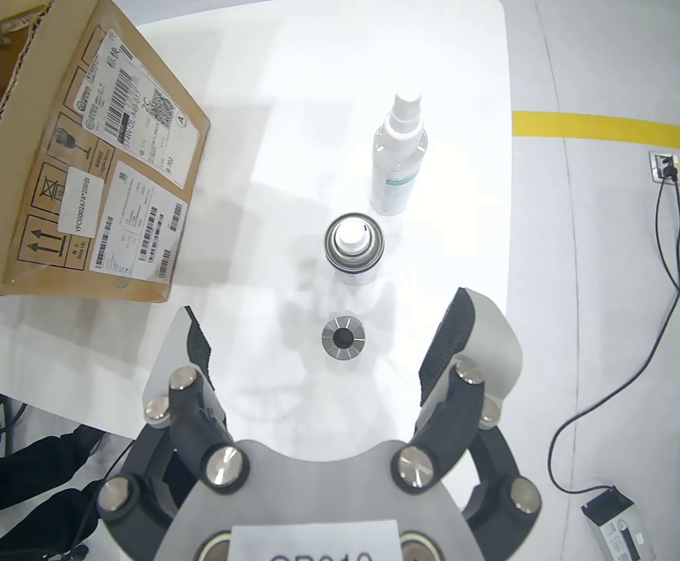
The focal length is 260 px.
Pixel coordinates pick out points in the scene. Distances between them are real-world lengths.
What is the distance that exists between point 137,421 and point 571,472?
1087 millimetres

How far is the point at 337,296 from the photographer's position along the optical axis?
0.901 feet

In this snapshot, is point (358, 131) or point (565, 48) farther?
point (565, 48)

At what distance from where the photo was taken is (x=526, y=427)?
725mm

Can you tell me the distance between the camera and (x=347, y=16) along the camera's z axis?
1.002 feet

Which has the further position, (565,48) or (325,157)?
(565,48)

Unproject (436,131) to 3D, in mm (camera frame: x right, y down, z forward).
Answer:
(113, -160, 274)

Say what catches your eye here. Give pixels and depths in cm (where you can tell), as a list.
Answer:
- small slotted metal sleeve (343,338): 25.4 cm
- power cable (661,255)
- metal spray can (354,246): 16.6 cm
- clear spray bottle (399,159)

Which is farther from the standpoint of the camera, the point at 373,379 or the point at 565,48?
the point at 565,48

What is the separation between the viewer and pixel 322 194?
287 mm

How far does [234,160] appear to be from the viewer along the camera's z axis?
0.307 metres

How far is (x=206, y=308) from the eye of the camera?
0.296 metres

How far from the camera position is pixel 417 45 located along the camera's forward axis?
288mm

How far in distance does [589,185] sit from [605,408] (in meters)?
0.692

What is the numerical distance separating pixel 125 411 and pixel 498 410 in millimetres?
392

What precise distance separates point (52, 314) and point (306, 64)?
465 millimetres

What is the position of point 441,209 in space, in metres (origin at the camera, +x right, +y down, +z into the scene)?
(0.112, -0.071, 0.266)

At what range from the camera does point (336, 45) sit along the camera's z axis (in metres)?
0.302
